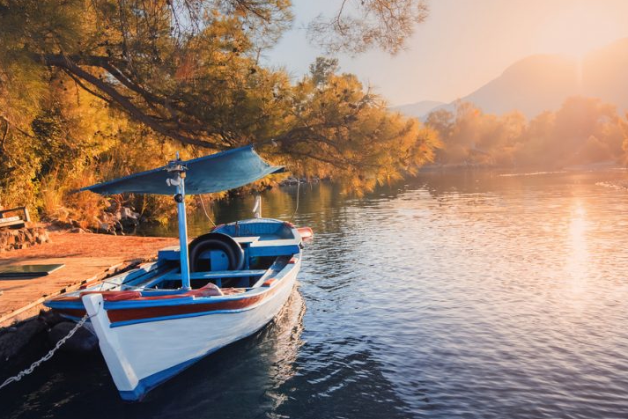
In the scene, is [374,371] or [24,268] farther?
[24,268]

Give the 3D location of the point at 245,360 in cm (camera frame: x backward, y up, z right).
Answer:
(-896, -283, -129)

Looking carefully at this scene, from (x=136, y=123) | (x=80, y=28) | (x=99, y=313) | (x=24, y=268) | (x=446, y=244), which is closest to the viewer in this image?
(x=99, y=313)

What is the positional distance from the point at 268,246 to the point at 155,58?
5.18m

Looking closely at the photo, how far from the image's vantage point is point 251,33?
12339mm

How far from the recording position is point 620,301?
11.2 m

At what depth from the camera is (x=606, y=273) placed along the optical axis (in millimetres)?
13856

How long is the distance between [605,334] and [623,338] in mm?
341

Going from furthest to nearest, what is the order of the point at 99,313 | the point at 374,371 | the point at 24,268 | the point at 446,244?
the point at 446,244
the point at 24,268
the point at 374,371
the point at 99,313

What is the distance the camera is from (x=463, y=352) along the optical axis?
879 cm

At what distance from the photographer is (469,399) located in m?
7.08

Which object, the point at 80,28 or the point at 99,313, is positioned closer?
the point at 99,313

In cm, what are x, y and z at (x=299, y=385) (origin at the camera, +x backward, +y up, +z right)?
(-783, -290, -24)

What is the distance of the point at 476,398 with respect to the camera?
279 inches

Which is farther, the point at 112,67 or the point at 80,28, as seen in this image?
the point at 112,67

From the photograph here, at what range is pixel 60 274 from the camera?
1172 centimetres

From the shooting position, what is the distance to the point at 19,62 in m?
9.55

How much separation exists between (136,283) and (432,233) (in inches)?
613

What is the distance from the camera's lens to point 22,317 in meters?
8.70

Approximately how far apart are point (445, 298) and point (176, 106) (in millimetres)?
8635

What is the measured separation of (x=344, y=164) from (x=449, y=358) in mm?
6334

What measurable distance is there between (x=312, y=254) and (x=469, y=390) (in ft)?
40.4

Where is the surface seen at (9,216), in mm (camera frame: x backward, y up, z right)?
(-19653, -273, -12430)
